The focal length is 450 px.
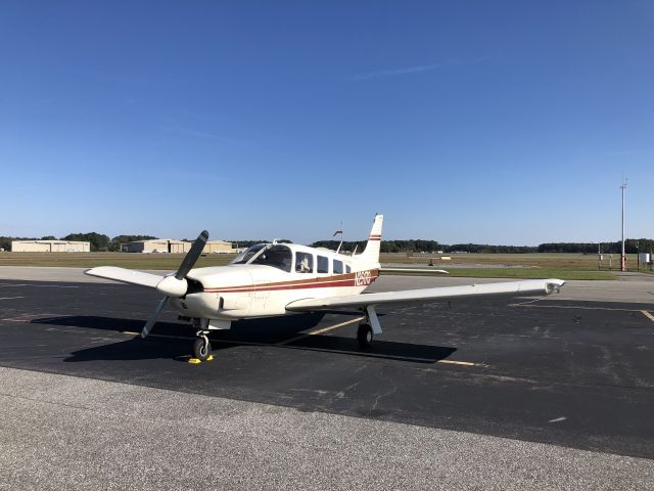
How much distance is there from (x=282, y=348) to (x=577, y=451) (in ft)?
21.9

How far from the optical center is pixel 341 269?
12297 mm

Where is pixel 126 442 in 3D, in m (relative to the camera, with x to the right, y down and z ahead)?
(-2.14, 2.10, 4.78)

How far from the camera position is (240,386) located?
707 cm

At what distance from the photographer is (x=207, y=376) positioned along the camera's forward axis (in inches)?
300

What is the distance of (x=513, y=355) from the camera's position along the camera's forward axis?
31.1ft

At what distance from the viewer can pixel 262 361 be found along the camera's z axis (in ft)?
29.1

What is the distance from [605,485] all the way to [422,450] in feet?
5.29

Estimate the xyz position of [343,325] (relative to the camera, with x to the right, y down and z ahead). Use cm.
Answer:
(51, 242, 1349)

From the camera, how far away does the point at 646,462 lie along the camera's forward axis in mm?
4398

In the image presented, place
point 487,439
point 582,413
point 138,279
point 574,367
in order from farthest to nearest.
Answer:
1. point 138,279
2. point 574,367
3. point 582,413
4. point 487,439

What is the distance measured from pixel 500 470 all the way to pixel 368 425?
1.63m

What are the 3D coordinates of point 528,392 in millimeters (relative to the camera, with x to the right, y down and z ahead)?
(3081, 2239, 6836)

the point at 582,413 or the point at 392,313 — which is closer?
the point at 582,413

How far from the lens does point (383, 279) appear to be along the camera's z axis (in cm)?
3139

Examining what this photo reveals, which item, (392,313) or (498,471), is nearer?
(498,471)

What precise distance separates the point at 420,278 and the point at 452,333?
20.8 metres

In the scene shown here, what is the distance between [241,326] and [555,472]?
33.2ft

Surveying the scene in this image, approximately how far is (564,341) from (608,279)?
84.5ft

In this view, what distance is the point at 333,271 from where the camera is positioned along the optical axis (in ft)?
38.9

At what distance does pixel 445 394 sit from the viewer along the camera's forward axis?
6.67m

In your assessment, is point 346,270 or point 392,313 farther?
point 392,313

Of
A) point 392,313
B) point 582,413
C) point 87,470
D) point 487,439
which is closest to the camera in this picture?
point 87,470
